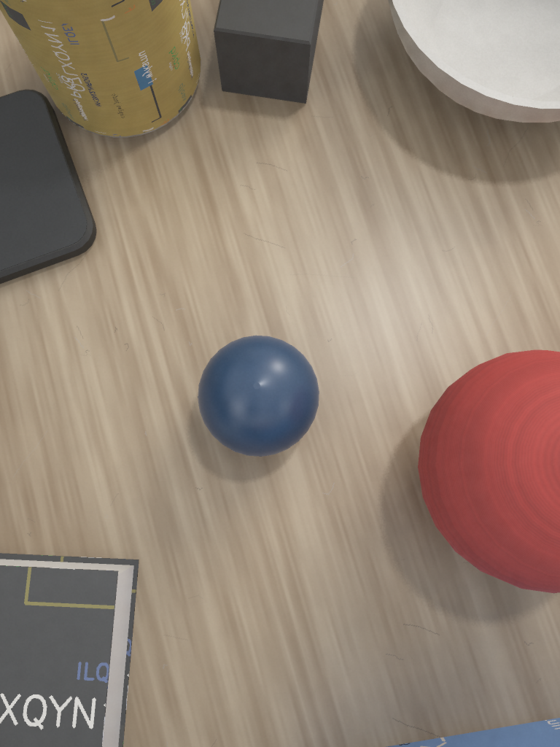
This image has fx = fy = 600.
Need depth of the ball at x=258, y=395 from the camera.
Options: 32 centimeters | 19 centimeters | 54 centimeters | 91 centimeters
19 centimeters
By what amount is point x=289, y=504 deeper than point x=448, y=513?
Options: 5 centimeters | 3 centimeters | 10 centimeters | 7 centimeters
5 centimeters
Given 10 centimeters, is point x=147, y=264 nearer the camera than that?
Options: No | Yes
No
